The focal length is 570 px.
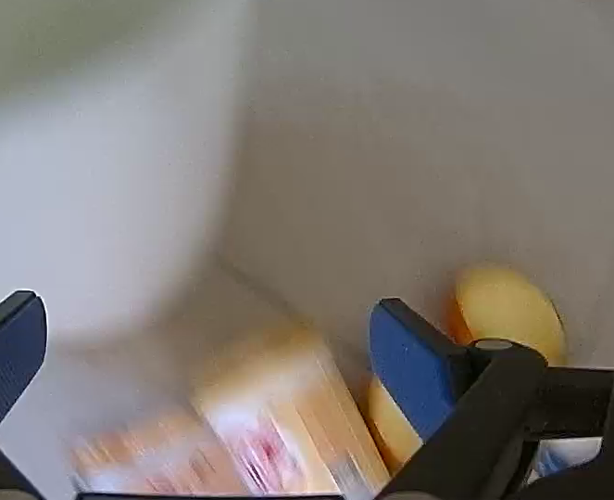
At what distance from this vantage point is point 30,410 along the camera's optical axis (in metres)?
0.311

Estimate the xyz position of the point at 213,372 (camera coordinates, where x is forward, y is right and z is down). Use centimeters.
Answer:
(30.8, -4.9, 6.8)

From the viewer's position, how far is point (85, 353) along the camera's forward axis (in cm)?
32.1

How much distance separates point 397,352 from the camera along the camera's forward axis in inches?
4.65

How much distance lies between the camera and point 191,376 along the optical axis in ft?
1.012

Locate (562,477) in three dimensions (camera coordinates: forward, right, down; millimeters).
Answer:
(65, 33, 31)

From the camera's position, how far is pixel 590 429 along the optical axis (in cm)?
8.7

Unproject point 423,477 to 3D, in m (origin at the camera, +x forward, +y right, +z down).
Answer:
(0.068, 0.015, 0.029)

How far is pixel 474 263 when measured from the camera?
12.23 inches

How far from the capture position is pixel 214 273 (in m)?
0.330

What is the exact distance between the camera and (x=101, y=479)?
0.927ft

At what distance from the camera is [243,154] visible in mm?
361
